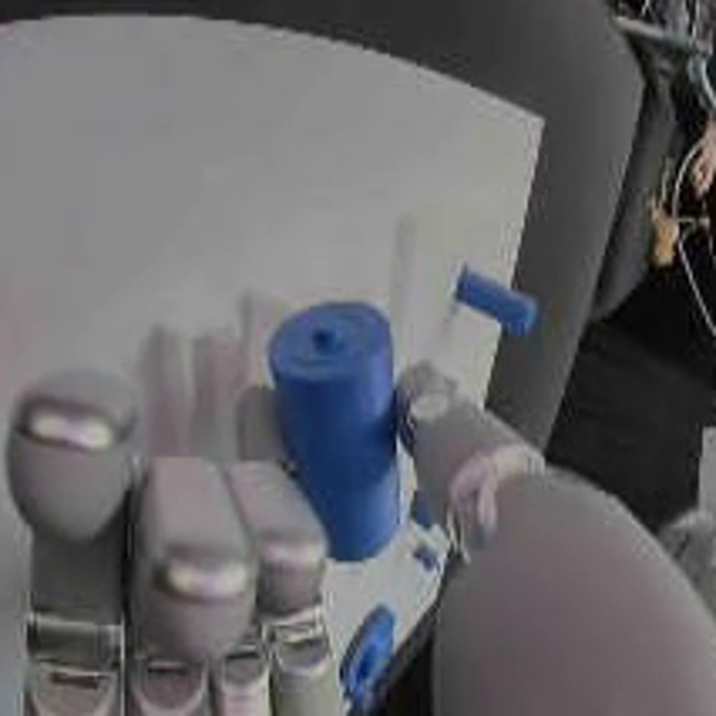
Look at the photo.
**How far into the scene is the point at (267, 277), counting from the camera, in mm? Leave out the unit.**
149

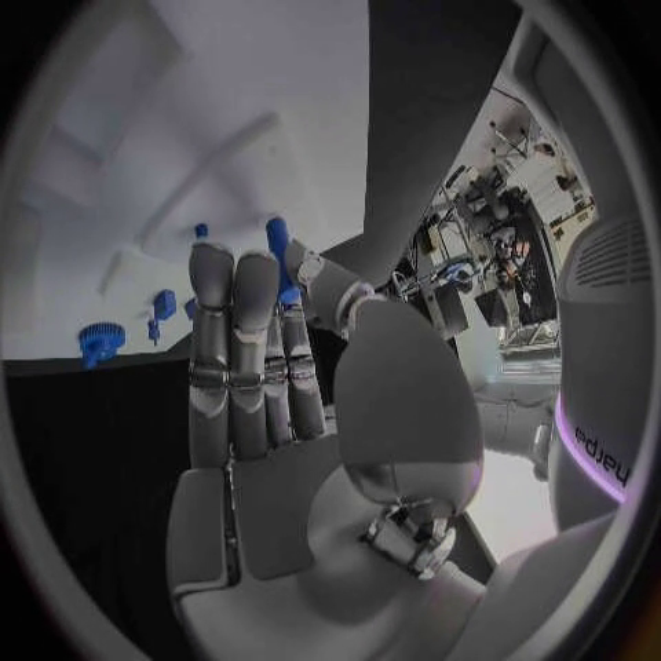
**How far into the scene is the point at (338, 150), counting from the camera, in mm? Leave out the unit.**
99

